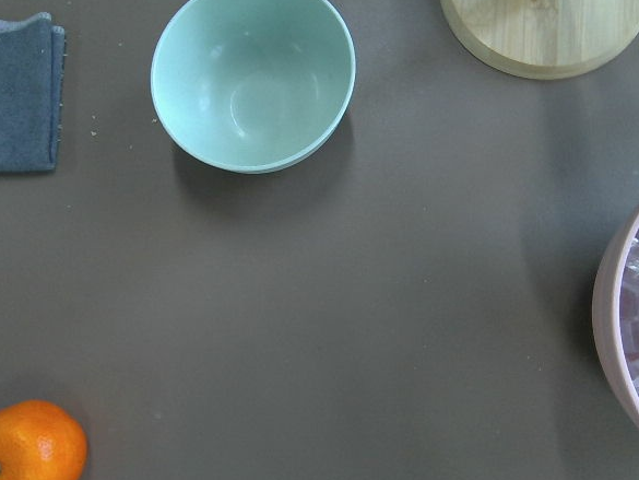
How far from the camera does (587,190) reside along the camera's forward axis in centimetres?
35.3

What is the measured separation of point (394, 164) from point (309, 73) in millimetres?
91

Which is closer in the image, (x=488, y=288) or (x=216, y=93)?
(x=488, y=288)

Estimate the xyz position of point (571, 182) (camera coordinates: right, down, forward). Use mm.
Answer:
(176, -40, 355)

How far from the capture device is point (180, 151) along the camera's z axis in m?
0.38

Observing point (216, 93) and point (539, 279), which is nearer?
point (539, 279)

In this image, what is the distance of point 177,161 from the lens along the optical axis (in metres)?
0.38

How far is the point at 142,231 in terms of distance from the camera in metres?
0.38

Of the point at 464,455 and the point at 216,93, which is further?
the point at 216,93

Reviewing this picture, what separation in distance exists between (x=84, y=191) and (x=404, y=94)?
0.25 meters

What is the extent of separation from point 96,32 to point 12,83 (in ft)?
0.25

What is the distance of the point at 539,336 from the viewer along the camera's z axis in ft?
1.12

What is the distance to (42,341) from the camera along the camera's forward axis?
0.37 m

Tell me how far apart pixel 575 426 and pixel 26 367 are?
38.7cm

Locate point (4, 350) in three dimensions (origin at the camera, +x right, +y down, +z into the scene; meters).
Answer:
(-0.236, 0.083, 0.374)

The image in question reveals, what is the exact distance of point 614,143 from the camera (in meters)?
0.36

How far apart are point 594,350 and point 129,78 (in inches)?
15.44

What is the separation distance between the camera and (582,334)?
340mm

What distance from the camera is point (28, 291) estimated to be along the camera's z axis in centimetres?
37.9

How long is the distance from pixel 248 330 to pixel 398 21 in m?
0.26

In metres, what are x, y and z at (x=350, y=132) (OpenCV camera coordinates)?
(0.023, -0.079, 0.374)
